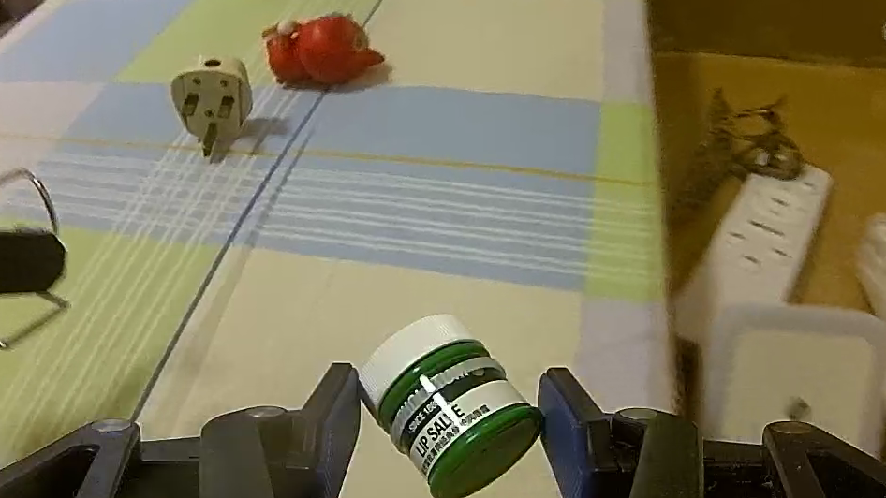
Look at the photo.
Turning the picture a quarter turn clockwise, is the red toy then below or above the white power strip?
above
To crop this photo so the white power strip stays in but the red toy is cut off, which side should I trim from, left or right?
left
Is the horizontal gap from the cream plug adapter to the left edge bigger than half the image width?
no
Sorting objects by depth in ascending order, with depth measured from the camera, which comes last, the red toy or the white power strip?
the red toy
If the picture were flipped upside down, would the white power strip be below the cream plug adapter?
no
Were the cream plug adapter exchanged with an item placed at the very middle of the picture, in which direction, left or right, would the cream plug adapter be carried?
right
